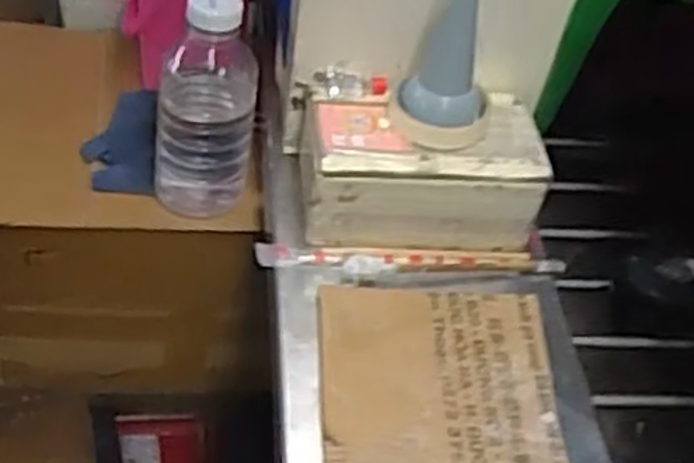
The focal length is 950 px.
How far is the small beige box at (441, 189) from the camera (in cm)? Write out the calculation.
Opposite edges: (300, 172), (552, 172)
True span ~ 21.9 cm
Span in the image = 552 - 300 = 252 px
Depth = focal length * true span / span in the image = 950 * 21.9 / 252 = 82.6 cm
